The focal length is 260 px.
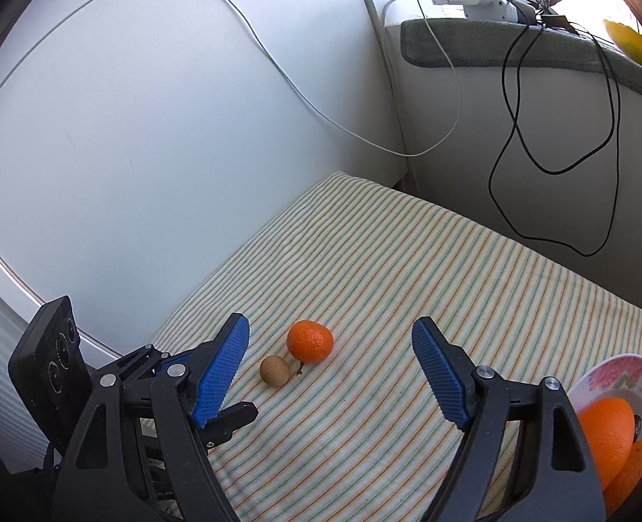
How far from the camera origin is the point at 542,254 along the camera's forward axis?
328mm

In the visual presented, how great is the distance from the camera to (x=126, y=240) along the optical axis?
0.748 ft

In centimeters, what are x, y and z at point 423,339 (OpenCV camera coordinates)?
(4.2, 3.3, 9.6)

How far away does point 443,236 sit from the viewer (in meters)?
0.229

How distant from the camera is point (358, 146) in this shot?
389mm

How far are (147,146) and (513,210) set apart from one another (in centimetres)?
52.8

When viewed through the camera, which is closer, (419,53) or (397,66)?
(419,53)

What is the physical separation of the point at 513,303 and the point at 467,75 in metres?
0.310

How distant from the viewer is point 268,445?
16.2cm

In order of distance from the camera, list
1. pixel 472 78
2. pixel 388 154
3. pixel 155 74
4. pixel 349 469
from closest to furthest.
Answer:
pixel 349 469
pixel 155 74
pixel 472 78
pixel 388 154

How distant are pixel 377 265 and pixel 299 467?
0.187 metres

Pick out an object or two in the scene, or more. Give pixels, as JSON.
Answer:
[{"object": "bowl", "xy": [611, 373]}]

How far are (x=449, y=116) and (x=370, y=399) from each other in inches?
15.78

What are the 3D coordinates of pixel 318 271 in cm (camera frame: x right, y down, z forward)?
(-0.2, 1.1, 25.7)

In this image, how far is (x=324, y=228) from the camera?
29.3 cm

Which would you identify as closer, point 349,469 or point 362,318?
point 349,469

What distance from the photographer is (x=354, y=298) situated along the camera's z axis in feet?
0.736

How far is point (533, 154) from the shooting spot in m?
0.250
